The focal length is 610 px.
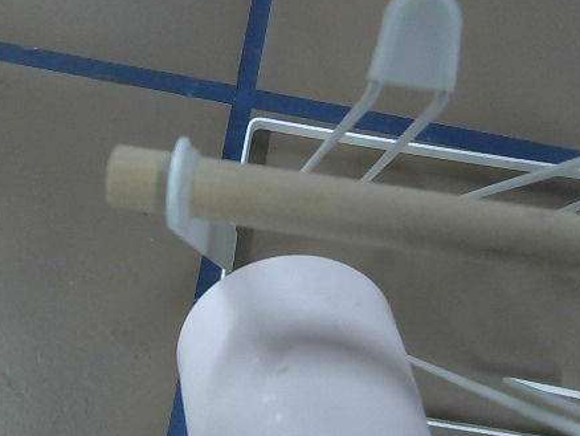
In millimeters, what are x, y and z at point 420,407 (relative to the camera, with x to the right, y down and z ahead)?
(35, 51, 161)

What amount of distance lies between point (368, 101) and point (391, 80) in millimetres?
165

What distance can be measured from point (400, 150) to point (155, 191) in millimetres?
196

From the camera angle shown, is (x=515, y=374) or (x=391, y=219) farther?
(x=515, y=374)

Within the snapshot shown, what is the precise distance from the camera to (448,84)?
15.0 cm

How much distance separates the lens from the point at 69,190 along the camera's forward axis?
302 mm

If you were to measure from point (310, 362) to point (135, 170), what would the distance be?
66 mm

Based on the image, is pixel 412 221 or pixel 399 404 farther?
pixel 399 404

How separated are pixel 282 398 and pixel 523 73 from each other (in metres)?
0.236

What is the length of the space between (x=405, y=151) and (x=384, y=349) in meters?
0.159

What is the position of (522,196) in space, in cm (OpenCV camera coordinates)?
(11.5, -1.0, 30.6)

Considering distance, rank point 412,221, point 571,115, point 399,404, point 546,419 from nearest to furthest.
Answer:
point 412,221 < point 399,404 < point 546,419 < point 571,115

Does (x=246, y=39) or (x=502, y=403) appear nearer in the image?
(x=502, y=403)

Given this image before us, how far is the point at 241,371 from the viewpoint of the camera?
15.9cm

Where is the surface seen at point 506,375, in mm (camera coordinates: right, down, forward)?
(104, 76, 291)

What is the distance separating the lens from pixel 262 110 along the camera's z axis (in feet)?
1.015

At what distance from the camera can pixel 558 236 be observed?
124 millimetres

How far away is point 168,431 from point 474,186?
191mm

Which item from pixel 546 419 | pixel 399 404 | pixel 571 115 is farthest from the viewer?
pixel 571 115

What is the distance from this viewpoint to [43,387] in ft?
0.944

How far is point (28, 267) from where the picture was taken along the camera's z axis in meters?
0.296

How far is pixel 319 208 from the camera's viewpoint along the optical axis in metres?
0.125

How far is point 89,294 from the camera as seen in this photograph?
29.5 centimetres
